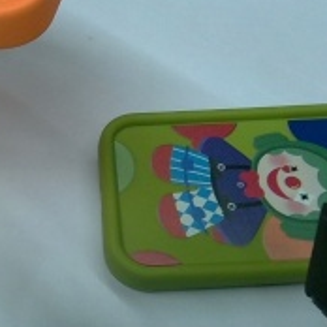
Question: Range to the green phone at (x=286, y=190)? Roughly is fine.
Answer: About 16 cm

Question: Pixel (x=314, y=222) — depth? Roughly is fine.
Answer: About 16 cm

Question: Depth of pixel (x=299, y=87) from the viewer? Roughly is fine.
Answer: About 21 cm

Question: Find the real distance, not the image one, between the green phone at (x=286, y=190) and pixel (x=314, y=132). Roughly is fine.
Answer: About 3 cm

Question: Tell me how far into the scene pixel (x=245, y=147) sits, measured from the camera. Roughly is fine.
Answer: About 18 cm

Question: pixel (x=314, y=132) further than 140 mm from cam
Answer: Yes

